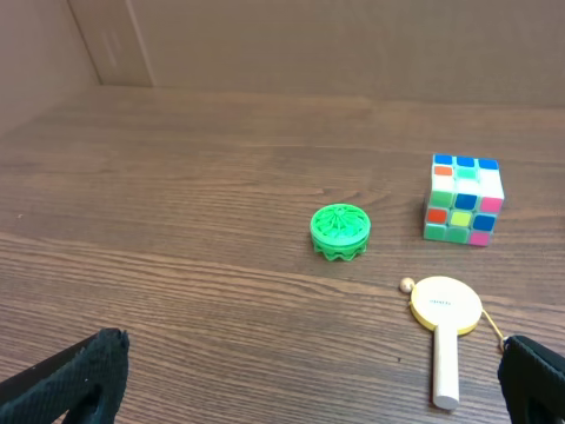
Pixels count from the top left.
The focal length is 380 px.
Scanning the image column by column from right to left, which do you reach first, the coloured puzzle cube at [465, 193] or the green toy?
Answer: The coloured puzzle cube.
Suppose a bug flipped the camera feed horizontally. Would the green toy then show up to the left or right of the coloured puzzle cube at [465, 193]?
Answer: Right.
